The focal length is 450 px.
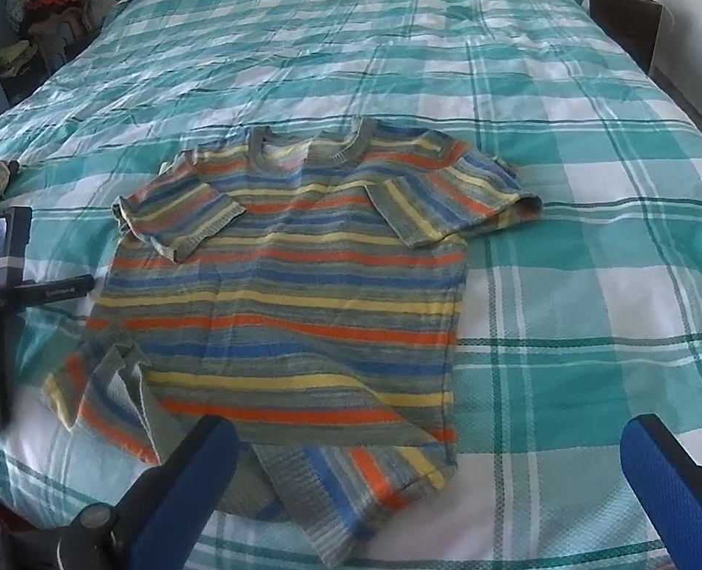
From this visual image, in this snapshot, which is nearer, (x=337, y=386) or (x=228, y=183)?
(x=337, y=386)

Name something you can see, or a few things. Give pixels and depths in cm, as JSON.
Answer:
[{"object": "striped knit T-shirt", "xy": [288, 290], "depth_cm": 38.8}]

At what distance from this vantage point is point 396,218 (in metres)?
0.435

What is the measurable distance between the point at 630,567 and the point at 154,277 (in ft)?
1.542

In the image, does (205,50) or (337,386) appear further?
(205,50)

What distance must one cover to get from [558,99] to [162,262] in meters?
0.565

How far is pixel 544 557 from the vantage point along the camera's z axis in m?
0.217

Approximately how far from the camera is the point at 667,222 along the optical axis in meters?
0.376

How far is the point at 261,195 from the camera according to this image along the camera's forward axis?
494 millimetres

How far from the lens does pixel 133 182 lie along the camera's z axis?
574 mm

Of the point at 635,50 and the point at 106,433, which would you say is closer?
the point at 106,433

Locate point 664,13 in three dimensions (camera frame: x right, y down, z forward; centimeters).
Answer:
(117.4, -109.7, 121.3)

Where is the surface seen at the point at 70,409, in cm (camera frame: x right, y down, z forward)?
(-23.8, 10.0, 31.3)

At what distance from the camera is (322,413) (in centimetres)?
30.2

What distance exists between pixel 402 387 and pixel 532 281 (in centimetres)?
15.0

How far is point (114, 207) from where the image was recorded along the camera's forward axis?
19.72 inches

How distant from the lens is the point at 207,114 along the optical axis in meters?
0.673

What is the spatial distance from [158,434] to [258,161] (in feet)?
1.197
